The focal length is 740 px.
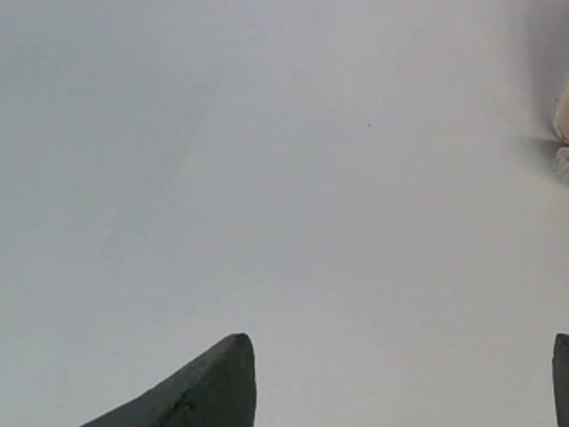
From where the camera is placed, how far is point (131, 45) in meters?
0.286

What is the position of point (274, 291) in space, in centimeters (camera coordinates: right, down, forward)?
(-0.3, 3.0, 28.0)

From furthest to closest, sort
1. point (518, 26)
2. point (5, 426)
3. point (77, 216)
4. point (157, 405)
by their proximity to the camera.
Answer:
1. point (518, 26)
2. point (77, 216)
3. point (5, 426)
4. point (157, 405)

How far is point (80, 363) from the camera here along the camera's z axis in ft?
0.843

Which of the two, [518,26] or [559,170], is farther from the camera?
[518,26]

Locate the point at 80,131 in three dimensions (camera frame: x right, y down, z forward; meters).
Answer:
(-0.069, -0.028, 0.274)

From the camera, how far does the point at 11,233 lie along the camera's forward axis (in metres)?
0.260

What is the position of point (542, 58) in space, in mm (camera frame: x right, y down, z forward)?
(124, -74, 341)

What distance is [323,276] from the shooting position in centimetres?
28.7

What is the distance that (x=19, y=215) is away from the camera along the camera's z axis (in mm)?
262

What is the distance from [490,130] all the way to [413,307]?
0.091 m

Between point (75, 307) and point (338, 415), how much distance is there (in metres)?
0.102

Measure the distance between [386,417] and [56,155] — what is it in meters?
0.153

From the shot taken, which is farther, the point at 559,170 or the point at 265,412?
the point at 559,170

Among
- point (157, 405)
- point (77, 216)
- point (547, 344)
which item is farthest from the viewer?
point (547, 344)

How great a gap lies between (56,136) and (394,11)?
149 millimetres

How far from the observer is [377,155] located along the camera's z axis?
1.000 feet

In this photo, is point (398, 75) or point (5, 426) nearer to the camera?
point (5, 426)

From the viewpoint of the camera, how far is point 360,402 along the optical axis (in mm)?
280

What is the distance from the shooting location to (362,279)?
291 millimetres

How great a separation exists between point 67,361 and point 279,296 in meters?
0.076

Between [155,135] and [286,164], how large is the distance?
4.9 cm

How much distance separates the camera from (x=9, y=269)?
0.258 meters
